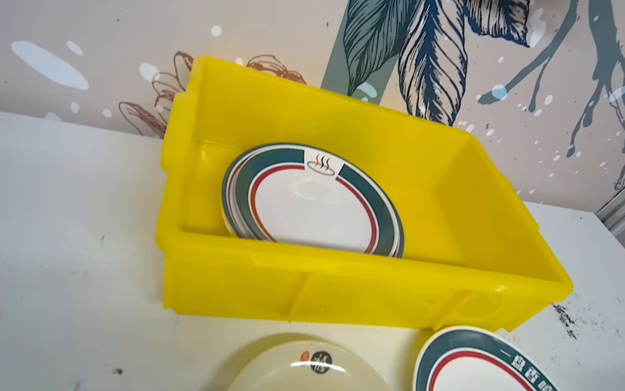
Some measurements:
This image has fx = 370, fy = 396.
Pick the nearer of the spot at 132,142 and the spot at 444,220.
The spot at 132,142.
Say which is nearer to the lens: the spot at 603,275 or the spot at 553,349.
The spot at 553,349.
Is it the spot at 270,92 or the spot at 311,373 that's closer to the camera?
The spot at 311,373.
Range to the spot at 147,379? I need it in centimetres.
25.7 cm.
I'd like to know the distance between the spot at 444,220 and the spot at 311,373. I need it in centimetres.
30.2 cm.
